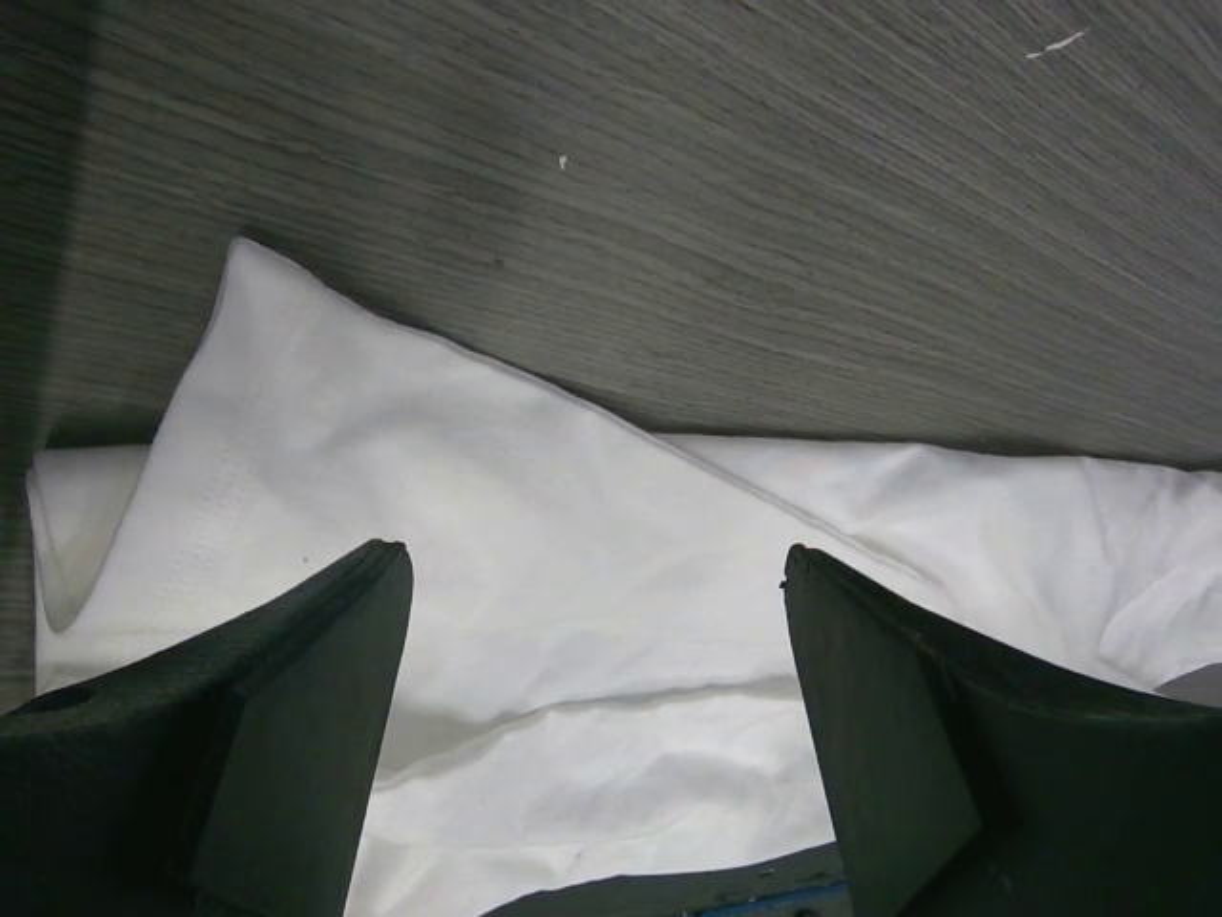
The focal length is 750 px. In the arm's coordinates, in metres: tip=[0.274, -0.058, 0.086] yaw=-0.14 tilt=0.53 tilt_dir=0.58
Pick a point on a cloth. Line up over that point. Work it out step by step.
Cloth: pixel (600, 721)
Spot straight below the gripper: (494, 408)
Offset right in the image ≈ 0.035 m
Offset up in the image ≈ -0.150 m
Image right, in the arm's axes = (cos(yaw), sin(yaw)) = (cos(-0.14), sin(-0.14)) = (0.990, -0.140)
Image up, in the arm's axes = (-sin(yaw), cos(yaw)) = (0.140, 0.990)
Move = offset right * image right + offset up * image up = 0.035 * (0.990, -0.140) + (-0.150) * (0.140, 0.990) = (0.014, -0.153) m
New position = tip + move = (0.274, -0.058) + (0.014, -0.153) = (0.288, -0.211) m
Distance to move = sqrt(0.014^2 + (-0.153)^2) = 0.154 m
Already lined up (within 0.02 m)? 0.154 >= 0.02, so no
